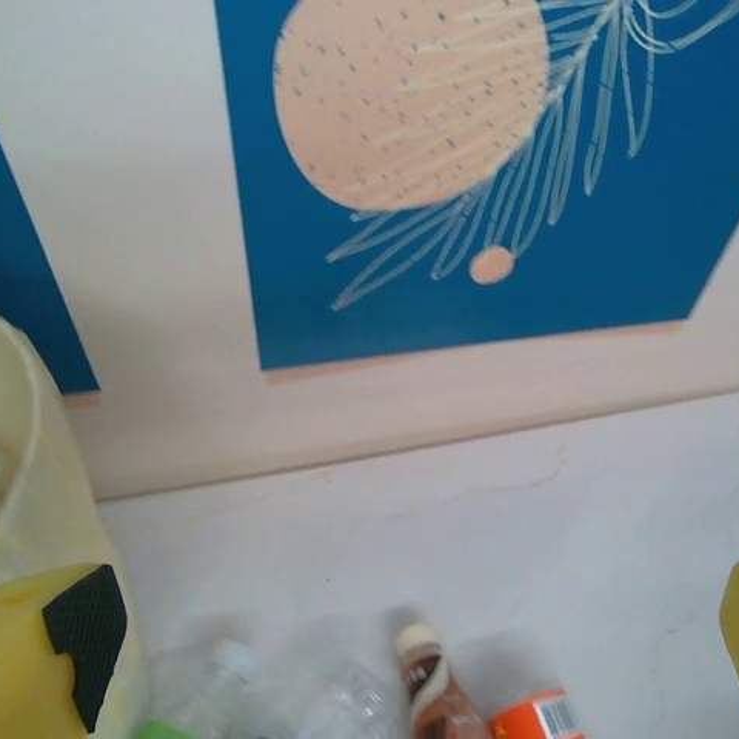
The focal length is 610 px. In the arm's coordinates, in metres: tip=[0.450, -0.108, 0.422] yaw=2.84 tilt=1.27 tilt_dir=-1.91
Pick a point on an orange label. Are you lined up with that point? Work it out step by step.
Orange label: pixel (544, 716)
Spot straight below the gripper: below the image
Gap right in the image ≈ 0.113 m
Gap up in the image ≈ 0.088 m
Image right, in the arm's axes = (cos(yaw), sin(yaw)) = (cos(2.84), sin(2.84)) = (-0.955, 0.297)
Image up, in the arm's axes = (-sin(yaw), cos(yaw)) = (-0.297, -0.955)
Move = gap right * image right + gap up * image up = 0.113 * (-0.955, 0.297) + 0.088 * (-0.297, -0.955) = (-0.134, -0.050) m
Goal = tip + move = (0.450, -0.108) + (-0.134, -0.050) = (0.316, -0.158) m
Distance to move = sqrt((-0.134)^2 + (-0.050)^2) = 0.143 m
Lined up (within 0.02 m)? 0.143 >= 0.02, so no
